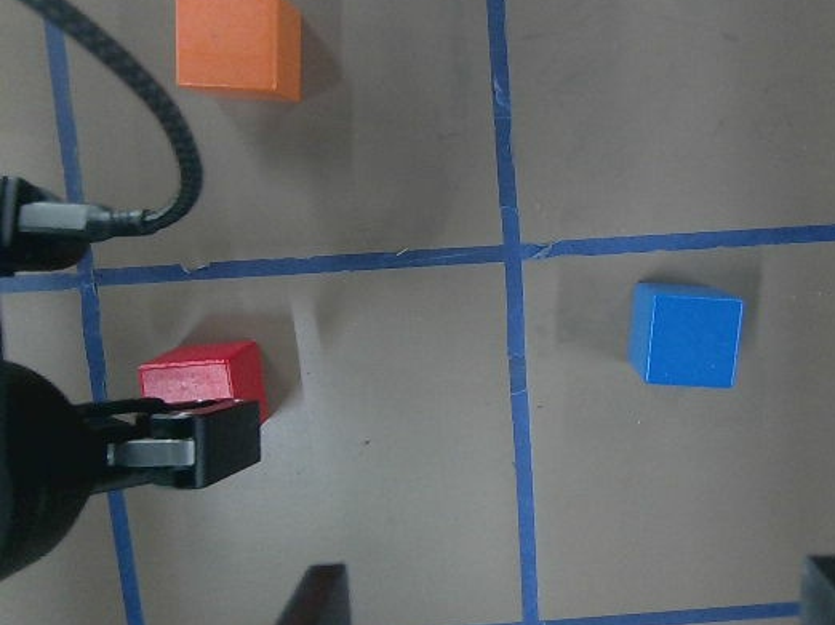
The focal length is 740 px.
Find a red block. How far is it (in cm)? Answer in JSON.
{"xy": [221, 371], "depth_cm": 38.4}
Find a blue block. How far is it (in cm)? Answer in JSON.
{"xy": [683, 339], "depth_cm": 39.0}
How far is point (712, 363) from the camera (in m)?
0.393
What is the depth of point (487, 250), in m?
0.429
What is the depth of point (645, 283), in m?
0.429
